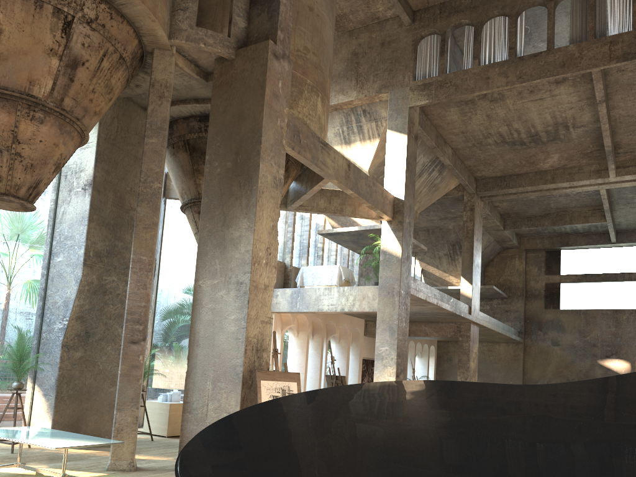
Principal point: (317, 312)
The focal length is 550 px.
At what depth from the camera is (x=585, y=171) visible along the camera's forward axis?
62.2 feet

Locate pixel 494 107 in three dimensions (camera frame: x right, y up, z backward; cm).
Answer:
(500, 579, -1546)

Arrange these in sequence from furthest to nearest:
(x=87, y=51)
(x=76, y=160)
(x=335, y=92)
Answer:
1. (x=335, y=92)
2. (x=76, y=160)
3. (x=87, y=51)

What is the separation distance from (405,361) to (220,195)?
25.4 feet

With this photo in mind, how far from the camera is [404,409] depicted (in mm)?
1377

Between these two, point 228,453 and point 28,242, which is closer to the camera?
point 228,453

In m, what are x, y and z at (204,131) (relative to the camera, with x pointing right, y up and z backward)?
(-2.22, 3.51, -10.62)

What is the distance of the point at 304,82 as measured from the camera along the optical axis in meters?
10.9

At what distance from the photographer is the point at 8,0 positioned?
22.1ft

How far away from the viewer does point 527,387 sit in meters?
1.49

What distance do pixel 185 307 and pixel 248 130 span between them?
48.4m

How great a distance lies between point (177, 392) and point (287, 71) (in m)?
36.2

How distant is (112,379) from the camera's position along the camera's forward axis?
1037 cm

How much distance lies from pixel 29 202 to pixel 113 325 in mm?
3111

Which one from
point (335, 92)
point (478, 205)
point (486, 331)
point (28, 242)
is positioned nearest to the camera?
point (335, 92)

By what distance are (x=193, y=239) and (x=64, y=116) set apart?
168 feet

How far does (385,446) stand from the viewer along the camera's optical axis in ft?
3.69

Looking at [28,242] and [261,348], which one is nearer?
[261,348]

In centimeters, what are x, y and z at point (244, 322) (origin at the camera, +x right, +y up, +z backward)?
(-104, -15, -774)

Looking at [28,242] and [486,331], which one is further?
[28,242]

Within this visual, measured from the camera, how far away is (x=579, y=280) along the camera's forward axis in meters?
27.3

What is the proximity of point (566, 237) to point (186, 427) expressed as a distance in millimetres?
24955

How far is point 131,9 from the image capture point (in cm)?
749
